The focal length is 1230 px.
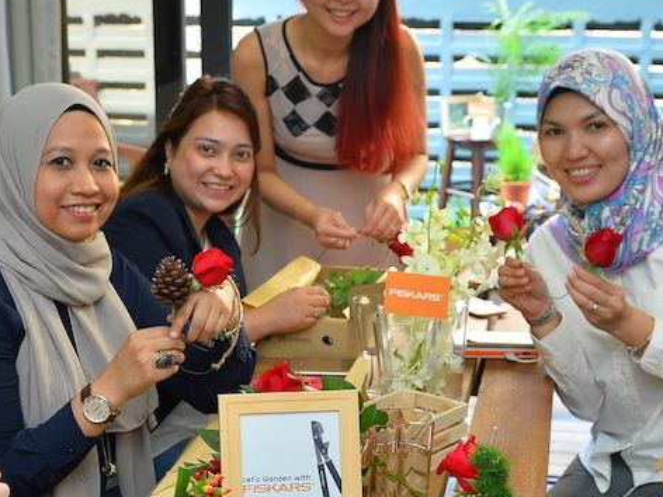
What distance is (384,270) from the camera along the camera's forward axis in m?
2.79

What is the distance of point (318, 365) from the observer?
2402mm

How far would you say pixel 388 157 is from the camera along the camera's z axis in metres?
3.35

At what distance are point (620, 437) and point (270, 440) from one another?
118 centimetres

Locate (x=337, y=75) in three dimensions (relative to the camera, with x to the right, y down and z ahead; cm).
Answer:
(2, -47, 337)

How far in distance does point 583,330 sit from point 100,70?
7.48 ft

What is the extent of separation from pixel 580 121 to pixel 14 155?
3.59ft

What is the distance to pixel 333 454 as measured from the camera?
4.96 ft

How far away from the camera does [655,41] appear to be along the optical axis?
753 cm

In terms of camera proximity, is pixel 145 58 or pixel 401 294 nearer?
pixel 401 294

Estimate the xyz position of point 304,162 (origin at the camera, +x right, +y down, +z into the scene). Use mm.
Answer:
(-75, -233, 3390)

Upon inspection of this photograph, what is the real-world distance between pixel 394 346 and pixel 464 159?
5127mm

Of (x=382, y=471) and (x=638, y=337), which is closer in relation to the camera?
(x=382, y=471)

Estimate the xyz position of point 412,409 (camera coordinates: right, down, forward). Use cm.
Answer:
(12, 25, 190)

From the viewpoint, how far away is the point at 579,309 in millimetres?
2304

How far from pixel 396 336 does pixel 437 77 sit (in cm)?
550

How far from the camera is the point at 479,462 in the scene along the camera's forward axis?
168 centimetres

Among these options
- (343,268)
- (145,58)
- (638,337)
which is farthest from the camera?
(145,58)

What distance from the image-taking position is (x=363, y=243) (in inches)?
131

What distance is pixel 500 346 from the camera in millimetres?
2652

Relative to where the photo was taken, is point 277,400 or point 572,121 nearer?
point 277,400

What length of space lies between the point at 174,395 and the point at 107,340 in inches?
9.8

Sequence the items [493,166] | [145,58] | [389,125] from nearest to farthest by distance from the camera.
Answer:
[389,125] → [145,58] → [493,166]
